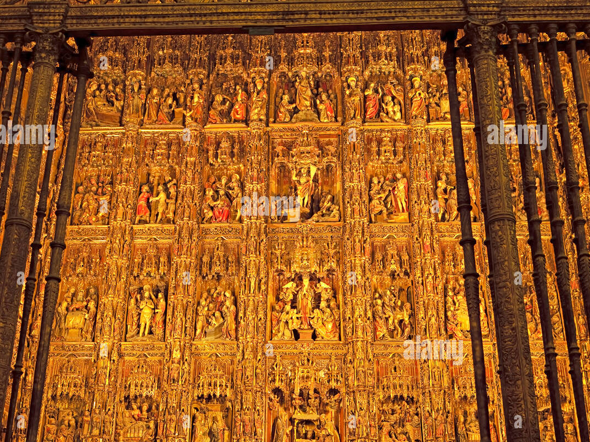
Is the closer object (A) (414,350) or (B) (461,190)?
(B) (461,190)

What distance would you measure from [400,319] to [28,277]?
8.07 metres

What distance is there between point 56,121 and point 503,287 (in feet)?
13.1

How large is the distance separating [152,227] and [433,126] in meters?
5.54

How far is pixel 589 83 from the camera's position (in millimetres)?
14201

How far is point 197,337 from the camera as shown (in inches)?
512

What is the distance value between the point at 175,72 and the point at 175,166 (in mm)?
2049

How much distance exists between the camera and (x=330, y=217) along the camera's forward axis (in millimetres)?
13991

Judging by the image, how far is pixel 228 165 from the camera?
14.5m

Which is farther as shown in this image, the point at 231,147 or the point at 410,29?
the point at 231,147

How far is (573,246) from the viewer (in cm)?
1324

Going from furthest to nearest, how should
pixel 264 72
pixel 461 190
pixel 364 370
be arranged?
pixel 264 72 > pixel 364 370 > pixel 461 190

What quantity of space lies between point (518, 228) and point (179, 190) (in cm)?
612

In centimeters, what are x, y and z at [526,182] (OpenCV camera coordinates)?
(181, -30, 615)

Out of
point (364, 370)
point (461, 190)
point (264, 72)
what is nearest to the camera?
point (461, 190)

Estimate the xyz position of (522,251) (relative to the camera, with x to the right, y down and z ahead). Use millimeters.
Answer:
(3952, 538, 13627)

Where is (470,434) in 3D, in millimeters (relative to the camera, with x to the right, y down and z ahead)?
(2731, 3331, 12161)

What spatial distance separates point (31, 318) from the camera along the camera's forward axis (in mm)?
13252

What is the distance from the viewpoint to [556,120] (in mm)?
14607

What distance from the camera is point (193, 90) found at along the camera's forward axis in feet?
49.6

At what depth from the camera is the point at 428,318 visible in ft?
42.5

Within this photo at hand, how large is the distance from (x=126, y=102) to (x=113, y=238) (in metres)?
2.95

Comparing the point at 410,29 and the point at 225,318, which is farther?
the point at 225,318
